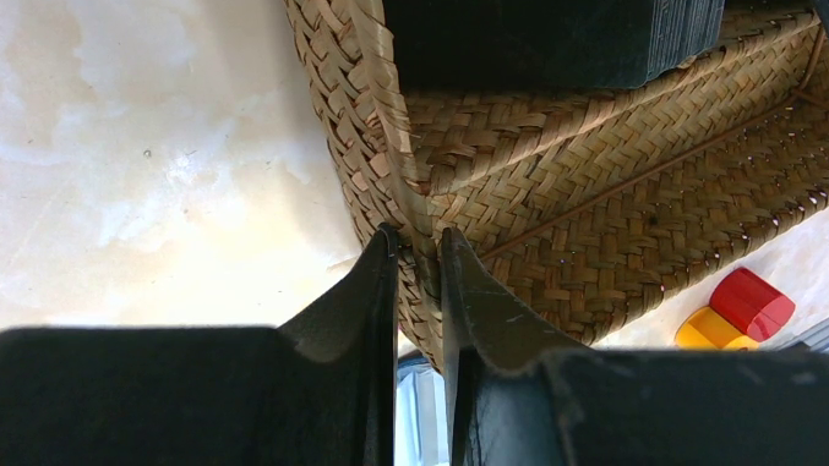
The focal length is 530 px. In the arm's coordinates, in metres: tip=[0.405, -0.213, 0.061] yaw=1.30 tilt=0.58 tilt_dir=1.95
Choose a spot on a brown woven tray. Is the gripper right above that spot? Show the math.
Brown woven tray: pixel (611, 190)
Where the gripper would land: (360, 170)
Offset right in the picture ≈ 0.110 m
Offset up in the picture ≈ -0.032 m
Picture right, in the arm's axes = (cos(yaw), sin(yaw)) = (cos(1.30), sin(1.30)) = (0.267, 0.964)
Picture up, in the arm's axes = (-sin(yaw), cos(yaw)) = (-0.964, 0.267)
Move = offset right × picture right + offset up × picture up = 0.110 × (0.267, 0.964) + (-0.032) × (-0.964, 0.267) = (0.060, 0.097) m
New position = tip + move = (0.405, -0.213) + (0.060, 0.097) = (0.465, -0.116) m
Length of the move = √(0.060² + 0.097²) = 0.114 m
Lined up (within 0.02 m)? 0.114 ≥ 0.02, so no
